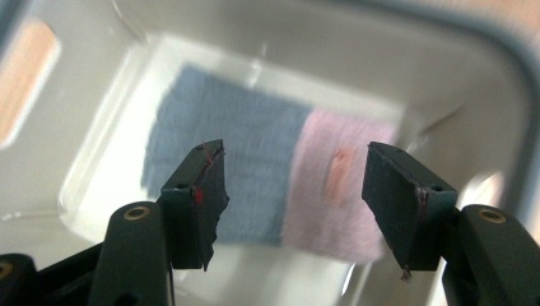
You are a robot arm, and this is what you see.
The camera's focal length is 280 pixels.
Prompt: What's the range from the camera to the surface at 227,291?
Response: 0.186 meters, roughly.

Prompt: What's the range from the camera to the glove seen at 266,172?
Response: 0.174 meters, roughly.

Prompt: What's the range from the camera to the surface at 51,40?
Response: 0.175 meters, roughly.

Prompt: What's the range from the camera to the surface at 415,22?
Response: 0.126 meters, roughly.

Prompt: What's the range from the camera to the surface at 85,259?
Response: 0.064 meters, roughly.

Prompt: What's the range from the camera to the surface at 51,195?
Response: 0.205 meters, roughly.

